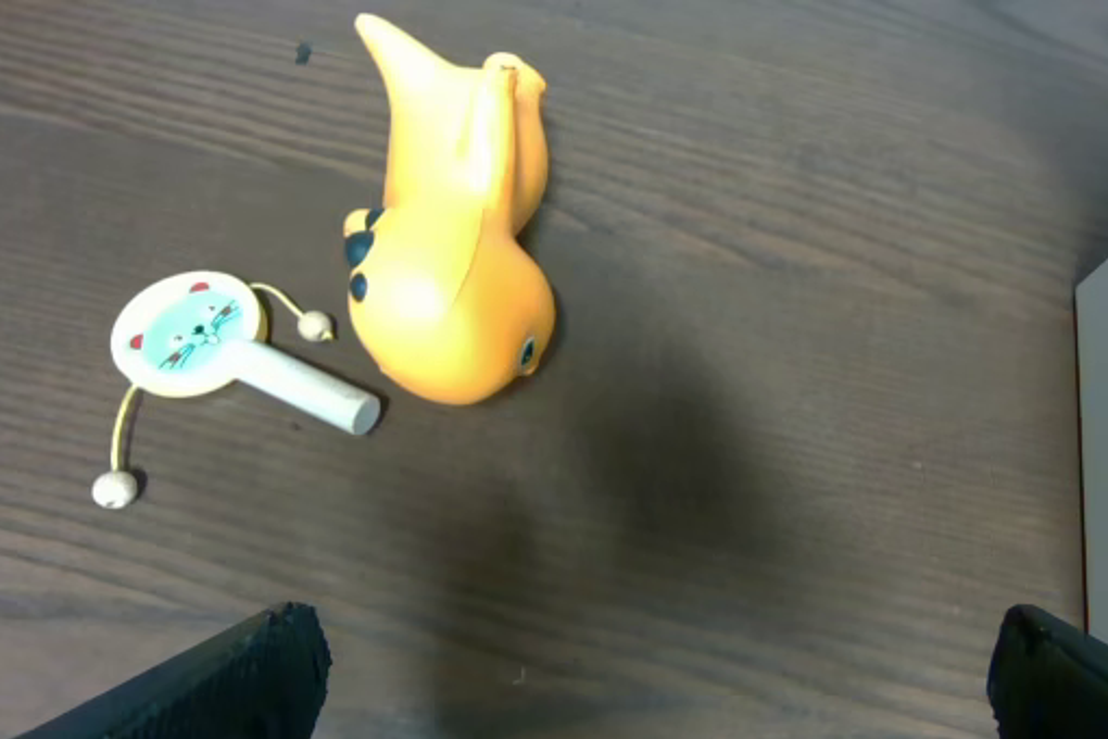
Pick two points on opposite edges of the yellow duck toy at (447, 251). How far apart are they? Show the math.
Physical span ≈ 12.3 cm
Edges: (439, 58), (455, 403)
Span in the image = √((455 − 439)² + (403 − 58)²) = 345 px
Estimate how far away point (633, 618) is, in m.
0.24
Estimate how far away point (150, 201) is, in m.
0.28
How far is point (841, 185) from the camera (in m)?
0.34
